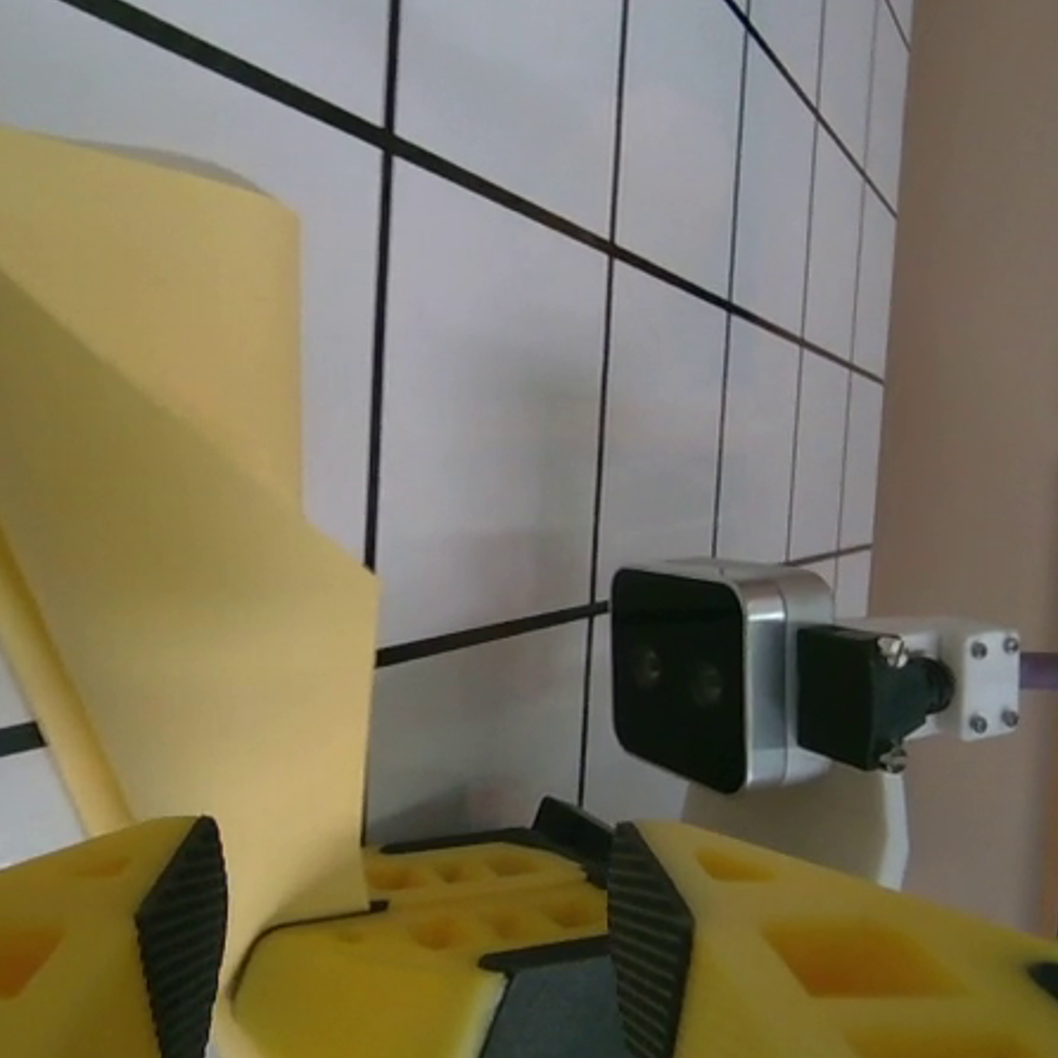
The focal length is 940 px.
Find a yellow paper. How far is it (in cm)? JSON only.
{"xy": [79, 311], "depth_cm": 12.7}
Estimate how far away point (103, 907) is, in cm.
7.2
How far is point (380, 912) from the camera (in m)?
0.16
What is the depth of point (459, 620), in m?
0.21
